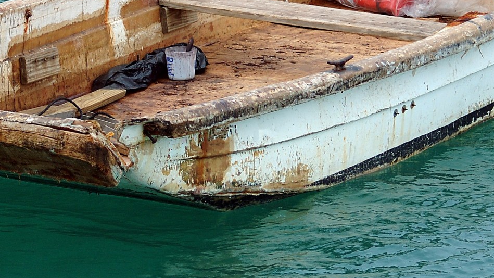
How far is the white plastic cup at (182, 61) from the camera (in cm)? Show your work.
Opposite edges: (180, 46), (180, 81)
Actual size: about 18.1 cm
Size in pixels = 81 - 46 = 35 px
Focal length: about 2530 px
Depth = focal length * actual size / size in pixels = 2530 * 18.1 / 35 = 1308.4 cm
